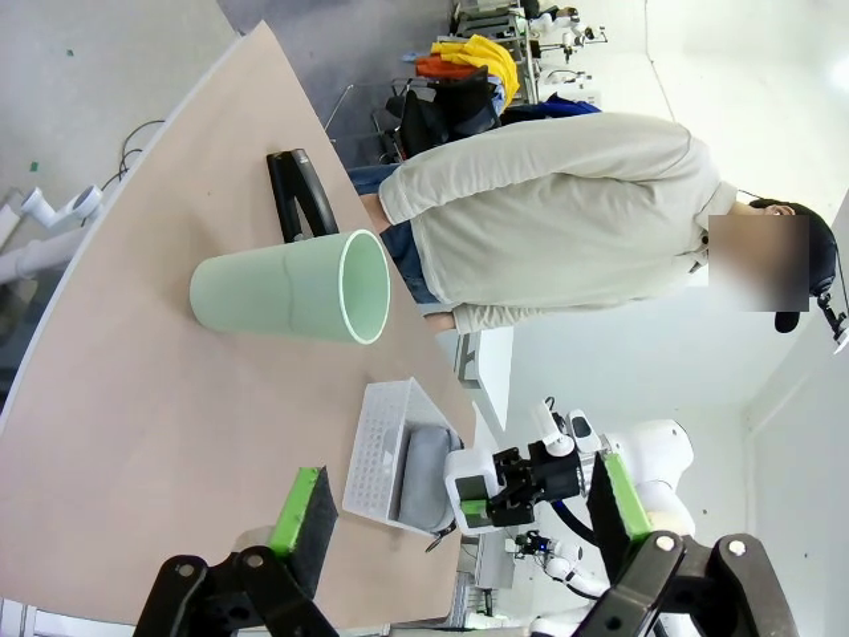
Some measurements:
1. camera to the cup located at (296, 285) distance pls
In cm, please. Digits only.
33.3
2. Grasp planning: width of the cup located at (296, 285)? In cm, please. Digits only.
7.2
